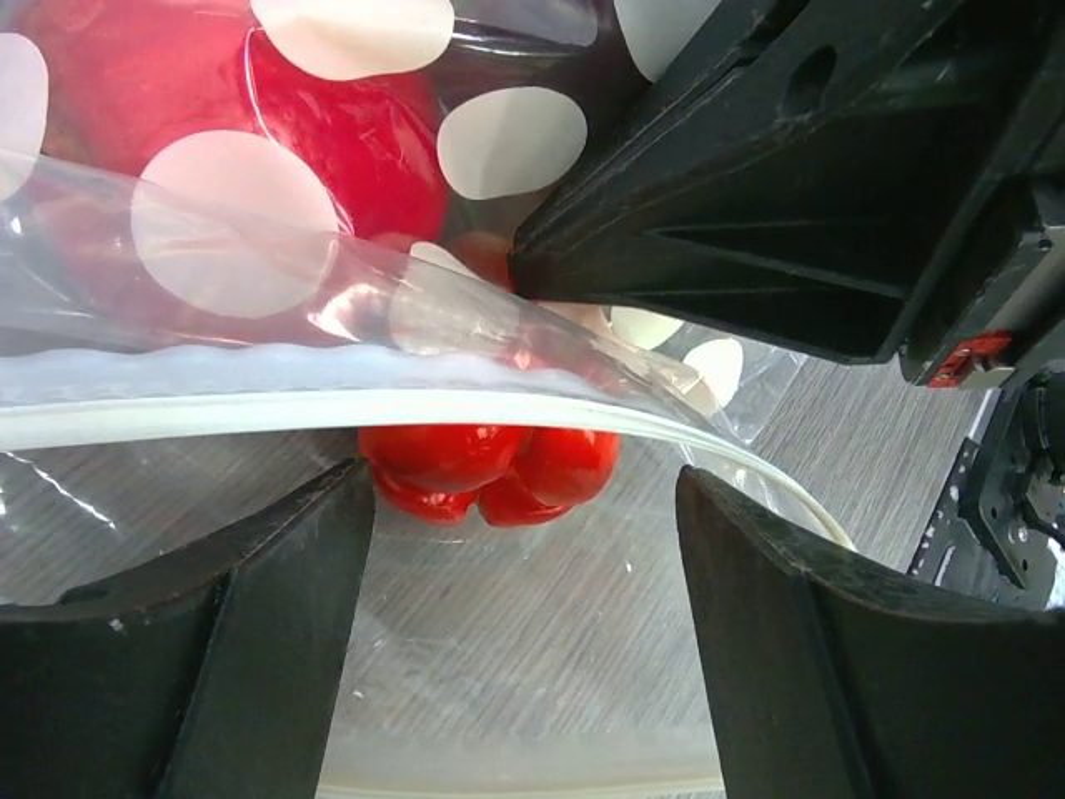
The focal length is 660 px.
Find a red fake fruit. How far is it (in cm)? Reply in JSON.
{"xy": [430, 456], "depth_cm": 13.5}
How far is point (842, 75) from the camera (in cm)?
7.9
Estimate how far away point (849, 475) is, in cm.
29.1
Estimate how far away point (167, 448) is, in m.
0.15
